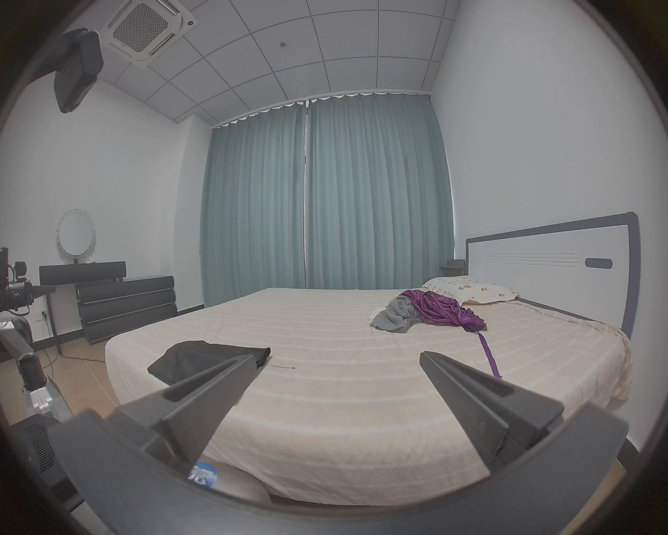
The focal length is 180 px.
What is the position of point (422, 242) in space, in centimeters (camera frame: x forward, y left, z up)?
(184.1, -97.8, 27.0)

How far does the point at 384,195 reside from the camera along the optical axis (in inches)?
72.98

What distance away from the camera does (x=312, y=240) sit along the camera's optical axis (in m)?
2.021

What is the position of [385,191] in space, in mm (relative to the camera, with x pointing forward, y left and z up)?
(1848, -572, 832)

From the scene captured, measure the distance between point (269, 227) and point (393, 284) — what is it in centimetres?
160.2

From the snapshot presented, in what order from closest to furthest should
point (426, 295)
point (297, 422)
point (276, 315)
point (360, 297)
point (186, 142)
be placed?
point (297, 422)
point (426, 295)
point (276, 315)
point (360, 297)
point (186, 142)

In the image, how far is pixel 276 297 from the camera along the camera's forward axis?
1.366 m

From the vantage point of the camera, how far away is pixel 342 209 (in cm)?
194.1

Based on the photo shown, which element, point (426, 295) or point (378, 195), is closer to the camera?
point (426, 295)

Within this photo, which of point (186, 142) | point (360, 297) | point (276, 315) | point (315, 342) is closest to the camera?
point (315, 342)

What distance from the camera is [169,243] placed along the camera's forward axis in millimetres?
1767

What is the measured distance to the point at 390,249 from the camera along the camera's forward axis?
6.208 ft

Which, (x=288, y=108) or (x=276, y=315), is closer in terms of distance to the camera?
(x=276, y=315)

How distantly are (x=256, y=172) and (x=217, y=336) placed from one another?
2.201 meters

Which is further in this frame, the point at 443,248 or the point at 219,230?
the point at 219,230

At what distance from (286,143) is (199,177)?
1426 mm

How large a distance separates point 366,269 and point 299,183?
1272 millimetres

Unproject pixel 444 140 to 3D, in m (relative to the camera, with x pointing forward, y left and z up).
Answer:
(1.674, -1.330, 1.531)

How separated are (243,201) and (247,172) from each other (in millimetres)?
403

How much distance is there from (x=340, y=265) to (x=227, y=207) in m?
1.744

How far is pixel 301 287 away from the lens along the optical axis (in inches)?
80.99

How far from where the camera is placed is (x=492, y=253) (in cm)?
110.7

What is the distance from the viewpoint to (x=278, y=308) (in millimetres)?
1050
